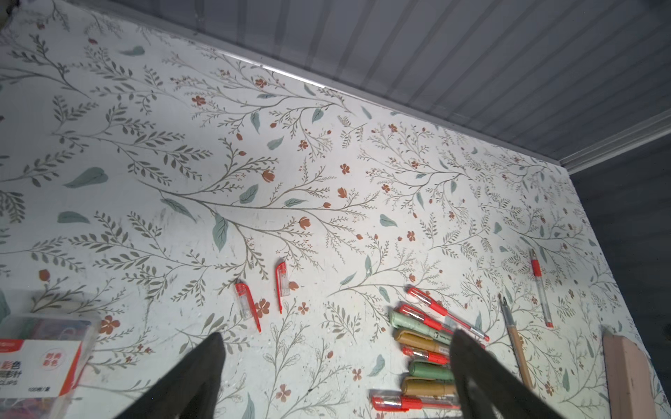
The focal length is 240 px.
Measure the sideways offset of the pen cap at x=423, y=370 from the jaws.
Right by 4.2 in.
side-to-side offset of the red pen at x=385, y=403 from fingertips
Right by 2.2 in.
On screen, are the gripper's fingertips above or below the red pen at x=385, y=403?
Above.
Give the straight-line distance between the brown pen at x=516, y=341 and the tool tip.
Approximately 16.4 in.
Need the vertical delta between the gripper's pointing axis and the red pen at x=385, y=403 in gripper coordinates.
Down by 8.2 in.
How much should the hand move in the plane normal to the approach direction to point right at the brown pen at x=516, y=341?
Right by 11.1 in / down by 9.8 in.
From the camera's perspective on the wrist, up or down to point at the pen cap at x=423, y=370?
Down.
